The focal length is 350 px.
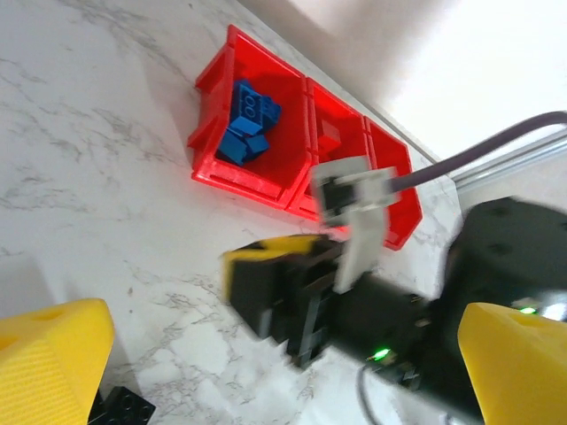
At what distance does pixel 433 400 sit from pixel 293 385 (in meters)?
0.22

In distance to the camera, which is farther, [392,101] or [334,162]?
[392,101]

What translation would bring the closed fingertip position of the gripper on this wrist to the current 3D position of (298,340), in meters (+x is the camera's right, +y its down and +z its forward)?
(0.008, 0.046, 0.106)

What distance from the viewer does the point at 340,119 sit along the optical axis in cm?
52.0

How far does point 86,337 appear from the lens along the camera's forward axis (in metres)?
0.08

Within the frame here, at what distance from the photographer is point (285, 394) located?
35.9cm

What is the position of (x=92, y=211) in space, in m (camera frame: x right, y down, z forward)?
(-0.164, 0.000, 0.298)

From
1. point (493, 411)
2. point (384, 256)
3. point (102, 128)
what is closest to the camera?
point (493, 411)

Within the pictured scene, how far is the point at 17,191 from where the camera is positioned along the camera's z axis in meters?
0.27

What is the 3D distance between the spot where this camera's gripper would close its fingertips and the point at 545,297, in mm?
96

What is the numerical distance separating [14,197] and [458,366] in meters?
0.32

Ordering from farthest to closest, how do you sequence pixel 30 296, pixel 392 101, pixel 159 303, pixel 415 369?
pixel 392 101 → pixel 159 303 → pixel 30 296 → pixel 415 369

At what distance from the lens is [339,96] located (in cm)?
67.3

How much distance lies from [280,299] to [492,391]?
0.15m

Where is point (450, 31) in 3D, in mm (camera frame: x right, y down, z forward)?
(295, -315, 601)

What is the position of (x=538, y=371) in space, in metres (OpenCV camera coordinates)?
(0.053, 0.033, 0.071)

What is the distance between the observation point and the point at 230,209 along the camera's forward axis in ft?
1.31

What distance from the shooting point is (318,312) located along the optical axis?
202 millimetres

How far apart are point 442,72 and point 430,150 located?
0.798 feet

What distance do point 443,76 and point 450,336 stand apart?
2.166 feet

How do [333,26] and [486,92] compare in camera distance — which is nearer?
[333,26]

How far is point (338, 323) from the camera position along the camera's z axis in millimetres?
209

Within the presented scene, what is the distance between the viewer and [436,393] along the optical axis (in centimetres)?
17.9

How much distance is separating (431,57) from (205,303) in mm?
606

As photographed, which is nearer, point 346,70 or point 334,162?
point 334,162

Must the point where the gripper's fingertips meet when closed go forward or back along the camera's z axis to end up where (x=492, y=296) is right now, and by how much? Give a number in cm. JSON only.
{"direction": "forward", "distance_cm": 3.8}

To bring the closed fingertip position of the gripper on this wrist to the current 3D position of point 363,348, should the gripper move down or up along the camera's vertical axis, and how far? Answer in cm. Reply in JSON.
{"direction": "down", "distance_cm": 5.0}
